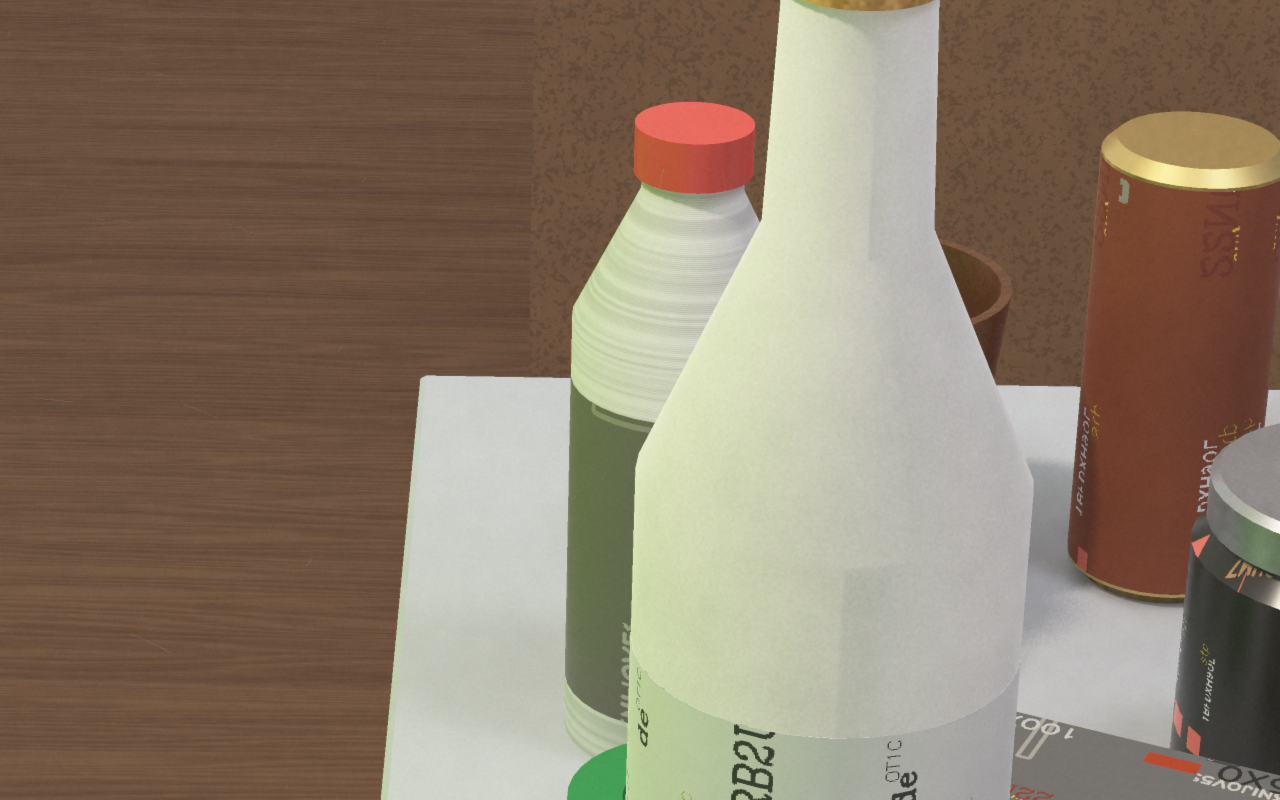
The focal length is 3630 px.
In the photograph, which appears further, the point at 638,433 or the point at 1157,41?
the point at 1157,41

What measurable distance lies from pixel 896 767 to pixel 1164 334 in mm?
353

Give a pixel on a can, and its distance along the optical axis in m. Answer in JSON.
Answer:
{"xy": [1171, 338], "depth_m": 1.006}

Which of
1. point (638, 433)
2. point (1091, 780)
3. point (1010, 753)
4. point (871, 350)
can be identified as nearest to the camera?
point (871, 350)

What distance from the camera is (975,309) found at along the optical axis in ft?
3.368

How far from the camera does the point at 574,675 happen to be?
956mm

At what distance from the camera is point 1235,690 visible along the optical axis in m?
0.891

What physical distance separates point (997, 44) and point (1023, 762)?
169.5 cm

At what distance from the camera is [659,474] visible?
2.228 ft

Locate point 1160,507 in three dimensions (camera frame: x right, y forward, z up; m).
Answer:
(0.147, 1.028, -0.030)

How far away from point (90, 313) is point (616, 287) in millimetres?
2052

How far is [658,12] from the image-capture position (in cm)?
245.8

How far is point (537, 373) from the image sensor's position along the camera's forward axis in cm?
257.0

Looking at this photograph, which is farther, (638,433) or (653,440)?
(638,433)

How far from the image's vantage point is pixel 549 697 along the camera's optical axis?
0.986 meters

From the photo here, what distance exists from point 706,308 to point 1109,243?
0.525ft

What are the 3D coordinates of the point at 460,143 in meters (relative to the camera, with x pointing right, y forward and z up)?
(-0.162, 3.277, 0.232)

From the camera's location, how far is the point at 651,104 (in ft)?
8.155
